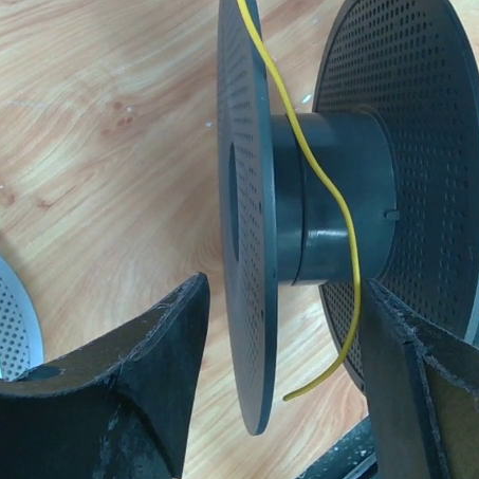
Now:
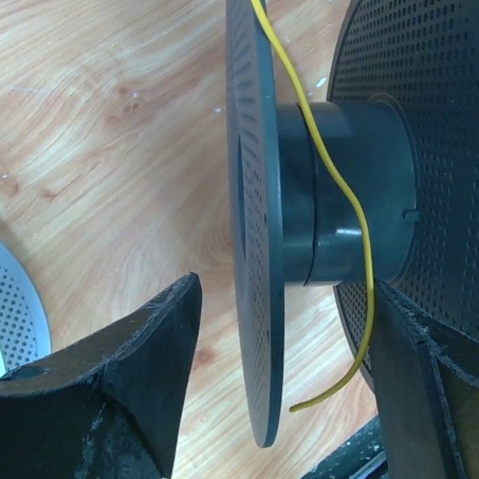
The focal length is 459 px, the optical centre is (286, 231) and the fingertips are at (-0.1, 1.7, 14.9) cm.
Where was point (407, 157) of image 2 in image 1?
[387, 161]
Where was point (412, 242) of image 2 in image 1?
[394, 240]
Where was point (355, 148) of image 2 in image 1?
[340, 155]
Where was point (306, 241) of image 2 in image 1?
[295, 242]
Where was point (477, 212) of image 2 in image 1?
[450, 205]
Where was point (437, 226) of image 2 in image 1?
[415, 223]
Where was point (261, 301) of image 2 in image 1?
[256, 301]
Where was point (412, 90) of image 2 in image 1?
[391, 100]
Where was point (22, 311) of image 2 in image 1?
[16, 319]
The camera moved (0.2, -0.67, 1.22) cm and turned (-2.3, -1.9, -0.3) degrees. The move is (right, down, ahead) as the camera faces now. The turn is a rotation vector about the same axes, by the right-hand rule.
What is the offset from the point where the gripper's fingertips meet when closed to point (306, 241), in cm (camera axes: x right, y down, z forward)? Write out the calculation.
Same point in image 1: (295, 242)
Lens distortion: small
With the camera's turn undone = (295, 242) rotated by (2.3, 1.9, 0.3) degrees = (310, 224)
Disparity in y = 224 - 241 = -17 px
Pixels from centre = 224 - 231 = -7 px
Depth = (focal length * move down - pixels from centre * move ahead) / disparity = (459 * (-0.67) - (-7) * 1.22) / (-17) = (-307.53 - (-8.54)) / (-17) = -298.99 / (-17) = 17.6 cm
Right of the camera = (x - centre x) * depth / focal length = (306 - 286) * 17.6 / 459 = 0.8 cm
Down from the camera = (y - centre y) * depth / focal length = (241 - 231) * 17.6 / 459 = 0.4 cm
Offset = (right, down, depth) - fingertips = (0.8, 0.4, 17.6) - (-0.1, 1.7, 14.9) = (0.9, -1.3, 2.7) cm
Would the fingertips close on that exact spot? no
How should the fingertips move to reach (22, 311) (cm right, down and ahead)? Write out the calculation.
Same point in image 1: (16, 319)
Lens distortion: small
With the camera's turn undone = (16, 319) rotated by (2.3, 1.9, 0.3) degrees = (37, 297)
Disparity in x = 37 - 22 = 15 px
Pixels from centre = 37 - 286 = -249 px
Depth = (focal length * move right - pixels from centre * move ahead) / disparity = (459 * 0.2 - (-249) * 1.22) / 15 = (91.8 - (-303.78)) / 15 = 395.58 / 15 = 26.4 cm
Right of the camera = (x - centre x) * depth / focal length = (22 - 286) * 26.4 / 459 = -15.2 cm
Down from the camera = (y - centre y) * depth / focal length = (311 - 231) * 26.4 / 459 = 4.6 cm
Offset = (right, down, depth) - fingertips = (-15.2, 4.6, 26.4) - (-0.1, 1.7, 14.9) = (-15.1, 2.9, 11.5) cm
Would the fingertips close on that exact spot? no
